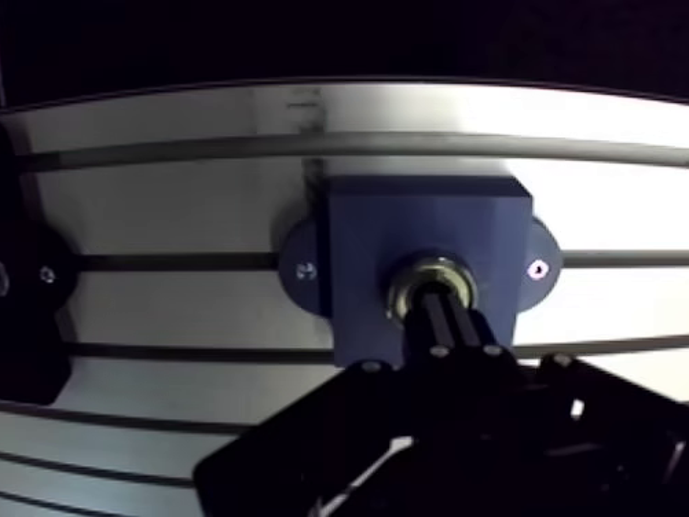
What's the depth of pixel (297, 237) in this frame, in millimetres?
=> 210 millimetres.
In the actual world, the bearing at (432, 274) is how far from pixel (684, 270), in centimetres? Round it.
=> 14 centimetres.
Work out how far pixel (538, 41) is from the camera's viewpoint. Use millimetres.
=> 184 millimetres.
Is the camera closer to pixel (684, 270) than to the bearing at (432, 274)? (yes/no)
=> No.
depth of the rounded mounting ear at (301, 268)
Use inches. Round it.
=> 8 inches.
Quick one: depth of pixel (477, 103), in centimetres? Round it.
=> 19 centimetres.
